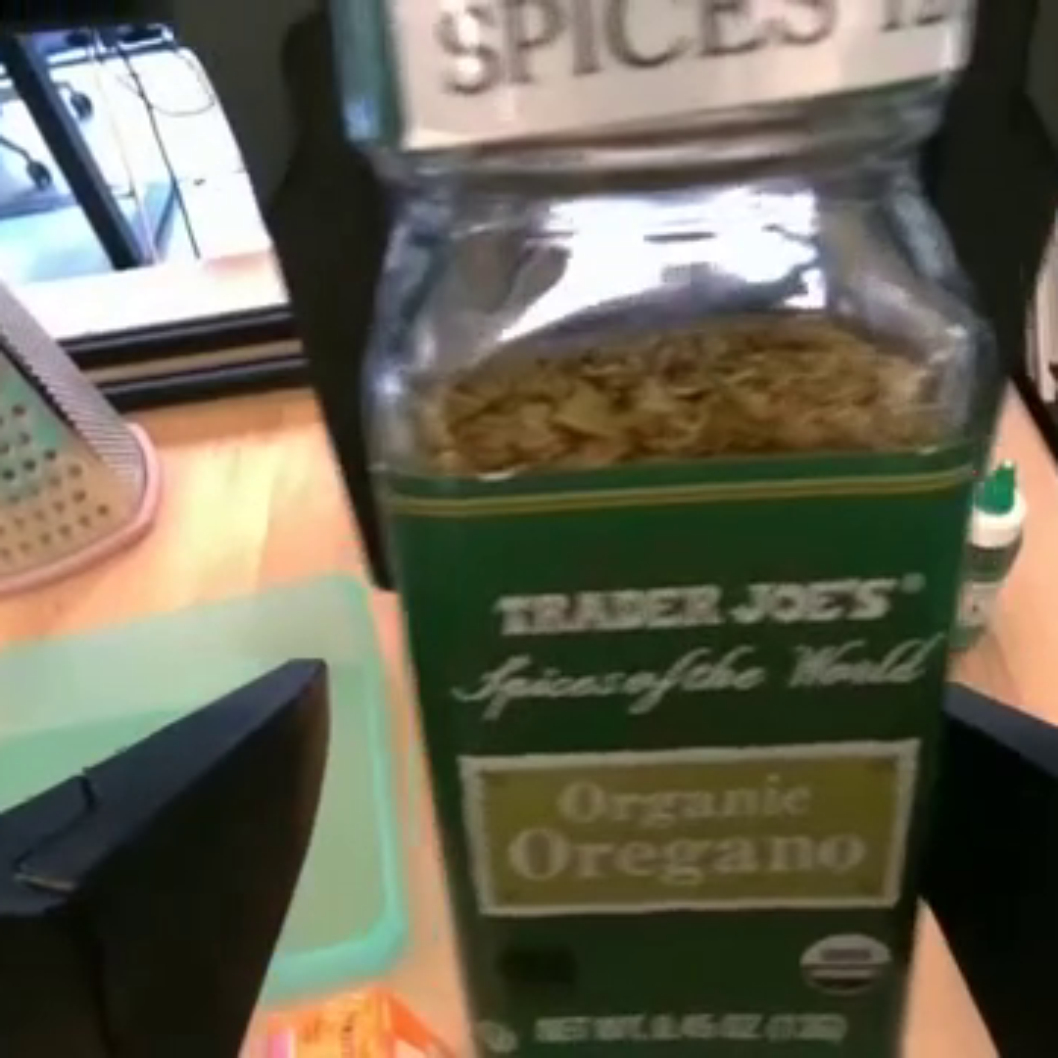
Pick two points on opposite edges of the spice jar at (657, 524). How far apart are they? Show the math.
Actual size ~ 3.9 cm
Edges: (393, 546), (967, 499)
Size in the image = sqrt((967 - 393)**2 + (546 - 499)**2) = 576 px
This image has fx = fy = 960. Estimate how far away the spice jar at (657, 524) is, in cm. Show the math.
Depth = focal length * actual size / size in the image = 960 * 3.9 / 576 = 6.5 cm
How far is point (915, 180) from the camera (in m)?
0.063
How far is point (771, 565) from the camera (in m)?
0.065
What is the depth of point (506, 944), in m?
0.082
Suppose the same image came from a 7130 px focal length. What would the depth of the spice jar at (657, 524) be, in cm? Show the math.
Depth = focal length * actual size / size in the image = 7130 * 3.9 / 576 = 48.3 cm
